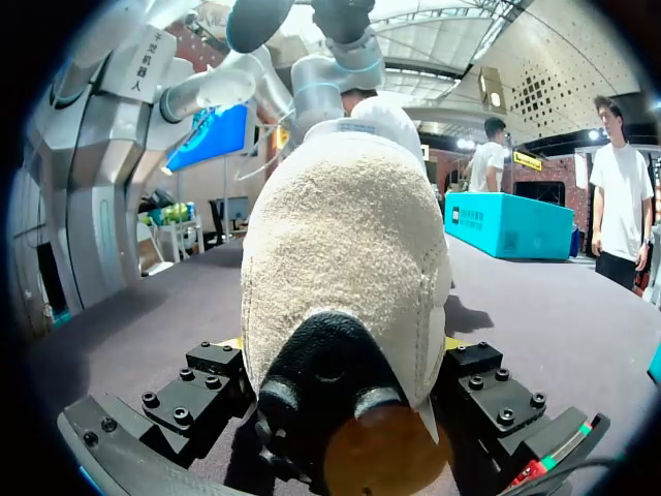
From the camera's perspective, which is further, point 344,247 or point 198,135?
point 198,135

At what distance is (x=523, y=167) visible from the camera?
412.2 centimetres

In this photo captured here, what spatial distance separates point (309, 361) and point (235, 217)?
301.4cm

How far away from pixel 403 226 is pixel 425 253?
1.2 cm

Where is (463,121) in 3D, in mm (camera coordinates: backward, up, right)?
(-4677, 3776, 3362)

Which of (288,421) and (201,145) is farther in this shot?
(201,145)

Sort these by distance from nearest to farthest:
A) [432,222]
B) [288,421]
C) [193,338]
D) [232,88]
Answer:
1. [288,421]
2. [432,222]
3. [193,338]
4. [232,88]

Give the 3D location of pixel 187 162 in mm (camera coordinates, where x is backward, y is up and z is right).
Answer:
(-1264, 715, -1230)

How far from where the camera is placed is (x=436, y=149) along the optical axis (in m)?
5.589

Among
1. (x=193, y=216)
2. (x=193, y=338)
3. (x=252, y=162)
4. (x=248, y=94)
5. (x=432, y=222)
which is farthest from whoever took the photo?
(x=252, y=162)

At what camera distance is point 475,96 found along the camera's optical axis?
396.5 centimetres

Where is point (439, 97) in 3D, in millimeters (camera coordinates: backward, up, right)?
(-4391, 4267, 2575)

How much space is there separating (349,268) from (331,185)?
0.087ft

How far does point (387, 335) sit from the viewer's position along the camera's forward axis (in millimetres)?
60

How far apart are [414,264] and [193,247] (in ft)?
8.848

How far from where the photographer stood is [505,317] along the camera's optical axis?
0.574 feet

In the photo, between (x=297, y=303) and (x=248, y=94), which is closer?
(x=297, y=303)

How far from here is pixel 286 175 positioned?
2.74 inches

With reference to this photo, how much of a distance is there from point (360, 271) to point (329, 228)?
0.051 feet

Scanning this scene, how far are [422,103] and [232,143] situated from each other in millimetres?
5744

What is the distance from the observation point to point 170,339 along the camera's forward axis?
131 mm

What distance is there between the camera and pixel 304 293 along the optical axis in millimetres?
61

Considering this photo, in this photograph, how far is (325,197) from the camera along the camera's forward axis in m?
0.066
